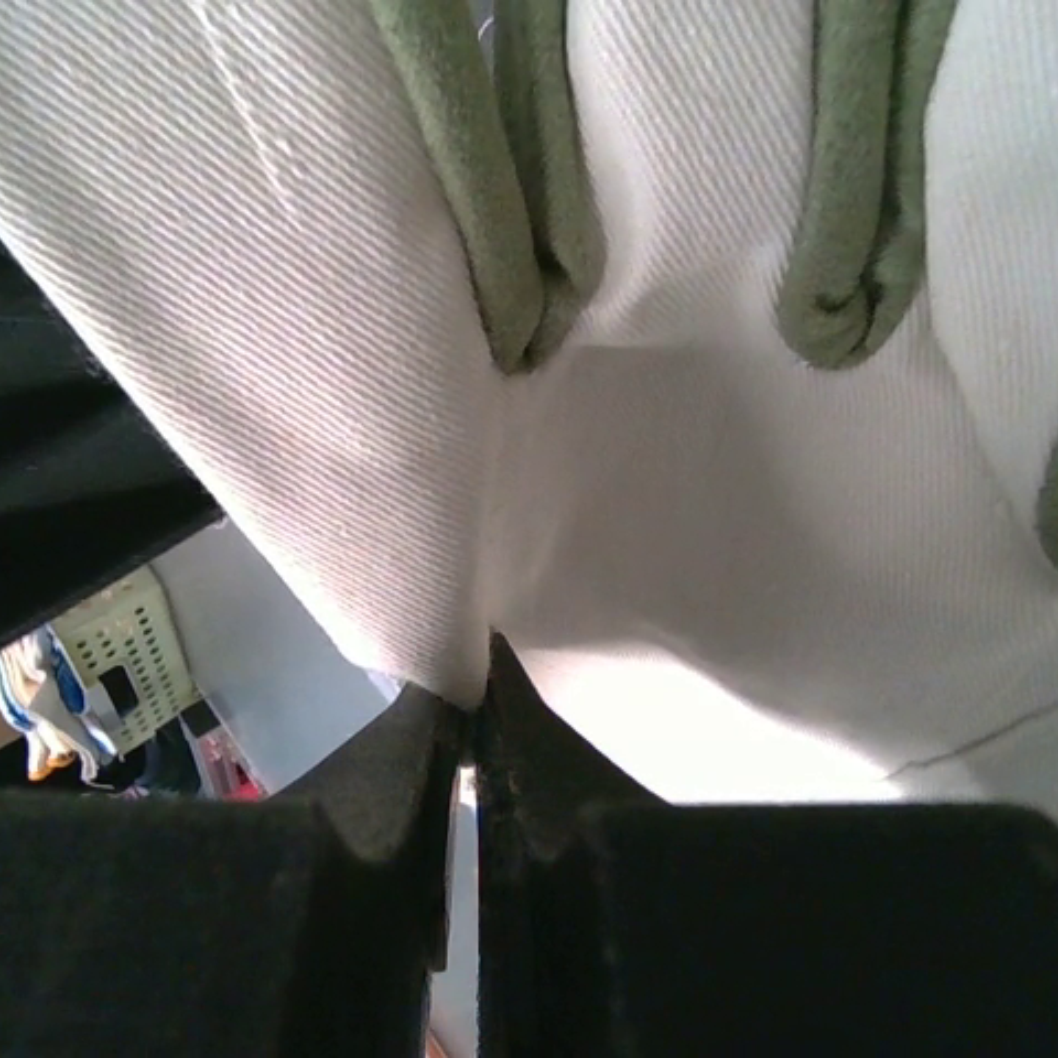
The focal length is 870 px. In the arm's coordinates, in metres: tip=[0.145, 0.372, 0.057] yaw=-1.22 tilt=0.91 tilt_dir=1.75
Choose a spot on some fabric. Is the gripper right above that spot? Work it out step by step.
Fabric: at (675, 508)
Spot straight below the gripper: (531, 618)
Offset right in the picture: about 0.018 m
Offset up in the picture: about 0.033 m
Picture right, in the arm's axes = (cos(yaw), sin(yaw)) = (cos(-1.22), sin(-1.22)) = (0.344, -0.939)
Picture up, in the arm's axes = (-sin(yaw), cos(yaw)) = (0.939, 0.344)
Move = offset right * picture right + offset up * picture up = 0.018 * (0.344, -0.939) + 0.033 * (0.939, 0.344) = (0.037, -0.006) m
Target = tip + move = (0.145, 0.372) + (0.037, -0.006) = (0.182, 0.366) m
Distance to move = sqrt(0.037^2 + (-0.006)^2) = 0.037 m
Lined up (within 0.02 m)? 0.037 >= 0.02, so no
